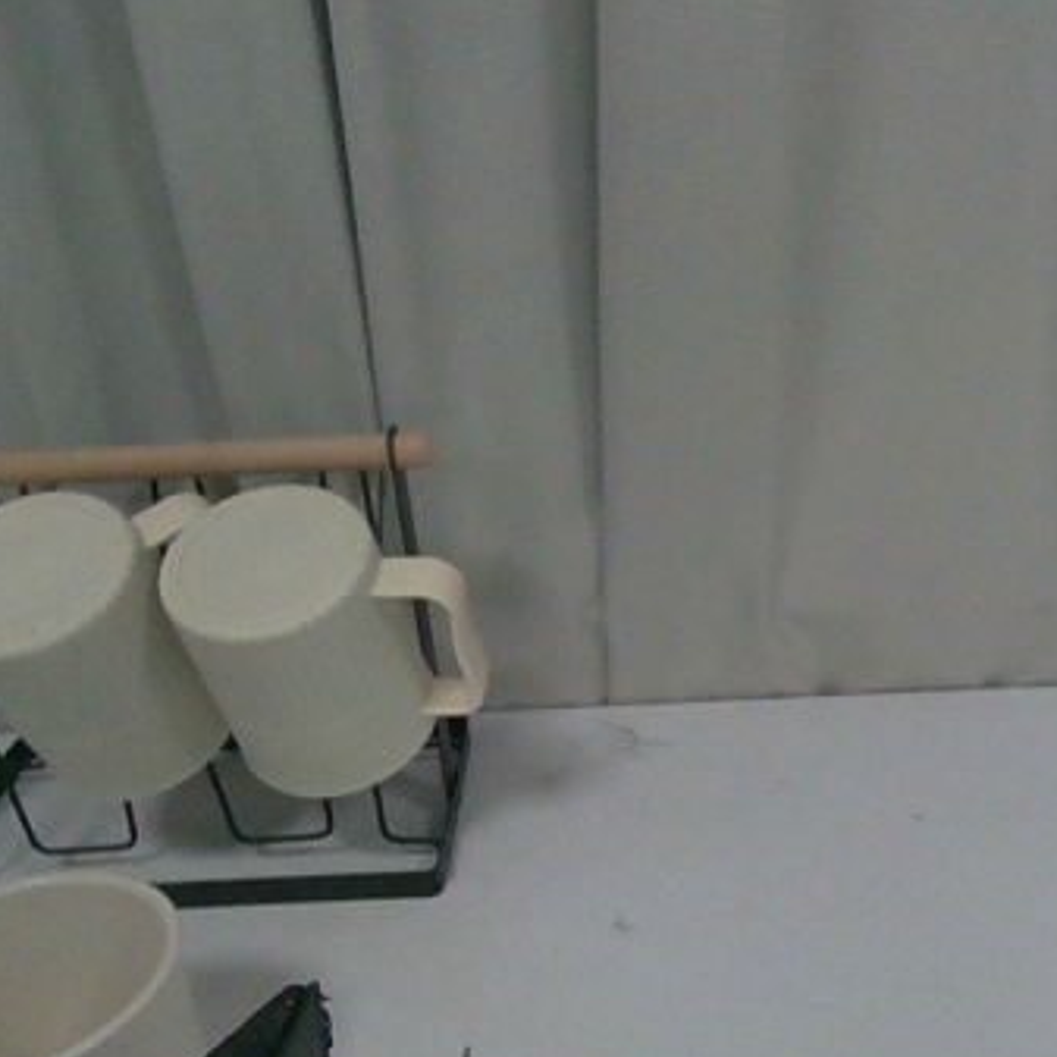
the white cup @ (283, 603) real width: 95 millimetres
